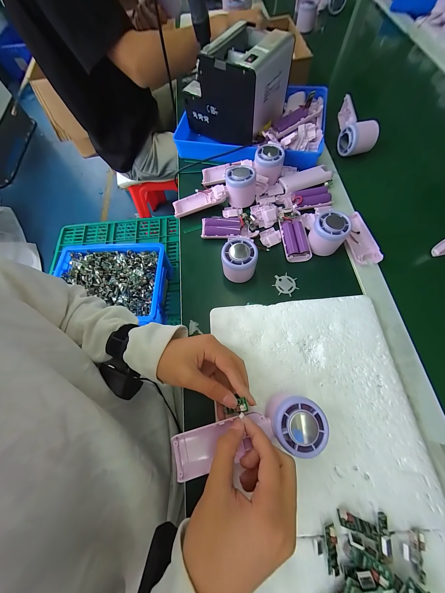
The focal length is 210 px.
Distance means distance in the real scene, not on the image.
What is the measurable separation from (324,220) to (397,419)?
288mm

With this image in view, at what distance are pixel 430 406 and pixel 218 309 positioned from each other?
312mm

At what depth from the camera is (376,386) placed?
0.902ft

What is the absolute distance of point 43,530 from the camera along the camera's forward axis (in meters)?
0.168

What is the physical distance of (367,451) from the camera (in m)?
0.249

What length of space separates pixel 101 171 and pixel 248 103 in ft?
4.837

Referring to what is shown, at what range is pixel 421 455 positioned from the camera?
0.243m

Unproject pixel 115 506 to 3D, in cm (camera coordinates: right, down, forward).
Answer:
(-13.2, 26.0, 25.7)

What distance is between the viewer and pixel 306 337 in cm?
30.6

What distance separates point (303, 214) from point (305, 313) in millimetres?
195

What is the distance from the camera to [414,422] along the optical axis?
25.8 centimetres

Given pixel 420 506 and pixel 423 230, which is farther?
pixel 423 230

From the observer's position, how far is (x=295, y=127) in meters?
0.424

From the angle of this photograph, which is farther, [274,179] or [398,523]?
[274,179]

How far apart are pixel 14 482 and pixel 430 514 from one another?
1.291ft

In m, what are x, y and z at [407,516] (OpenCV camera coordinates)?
(0.201, 0.239, 0.226)

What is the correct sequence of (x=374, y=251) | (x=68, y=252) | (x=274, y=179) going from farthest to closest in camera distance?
(x=68, y=252) → (x=274, y=179) → (x=374, y=251)

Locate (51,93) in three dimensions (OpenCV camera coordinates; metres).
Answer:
(-0.661, -0.782, 0.802)

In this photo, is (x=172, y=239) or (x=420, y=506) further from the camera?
(x=172, y=239)

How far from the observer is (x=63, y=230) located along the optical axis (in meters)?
0.852

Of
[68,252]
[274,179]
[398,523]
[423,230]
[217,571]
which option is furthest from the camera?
[68,252]

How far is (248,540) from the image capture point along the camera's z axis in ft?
0.488

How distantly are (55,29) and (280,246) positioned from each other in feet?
2.082
